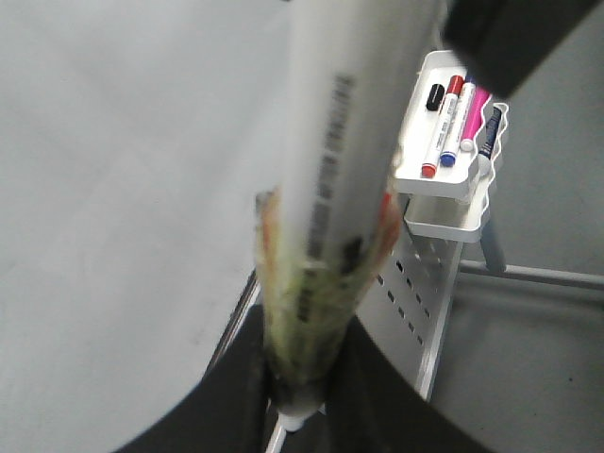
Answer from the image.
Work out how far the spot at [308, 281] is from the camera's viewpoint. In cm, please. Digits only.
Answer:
7.5
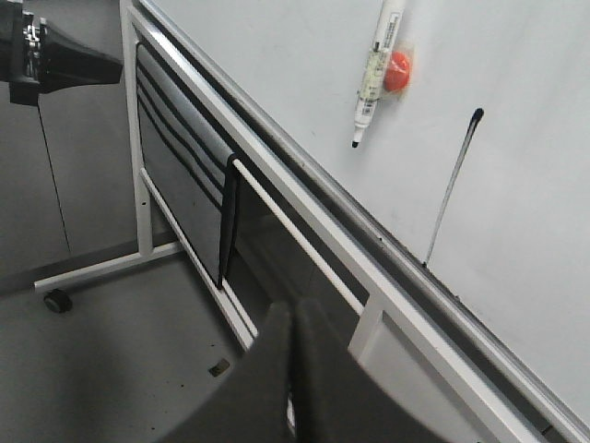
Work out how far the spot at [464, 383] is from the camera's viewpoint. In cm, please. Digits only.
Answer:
35.5
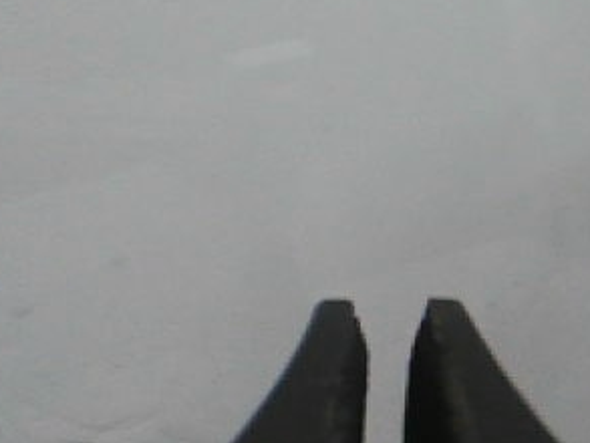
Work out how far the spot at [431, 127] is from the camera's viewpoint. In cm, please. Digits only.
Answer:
36.5
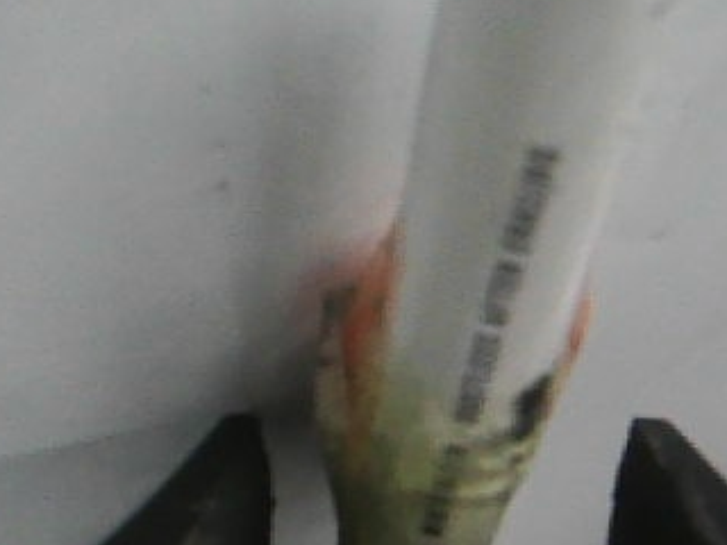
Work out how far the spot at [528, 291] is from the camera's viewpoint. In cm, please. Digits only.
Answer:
8.4
